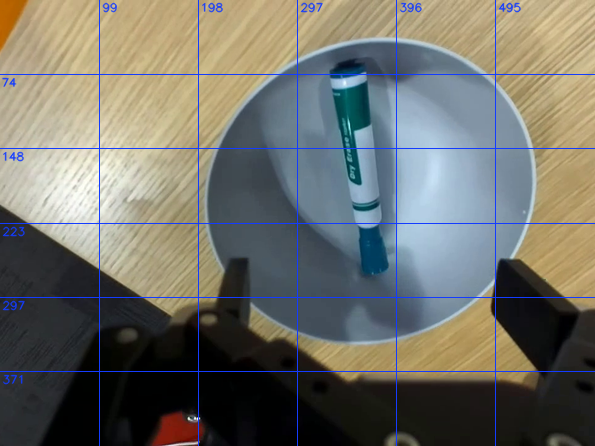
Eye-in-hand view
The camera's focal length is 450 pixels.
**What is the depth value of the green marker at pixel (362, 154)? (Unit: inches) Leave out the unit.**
10.3

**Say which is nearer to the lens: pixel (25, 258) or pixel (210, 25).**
pixel (210, 25)

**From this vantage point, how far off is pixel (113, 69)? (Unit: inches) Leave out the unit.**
10.3

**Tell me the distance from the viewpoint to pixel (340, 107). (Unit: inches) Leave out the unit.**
9.9

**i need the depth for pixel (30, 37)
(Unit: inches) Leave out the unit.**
10.0

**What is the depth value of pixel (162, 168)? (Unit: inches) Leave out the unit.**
11.3

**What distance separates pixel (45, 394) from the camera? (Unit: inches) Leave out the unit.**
51.2

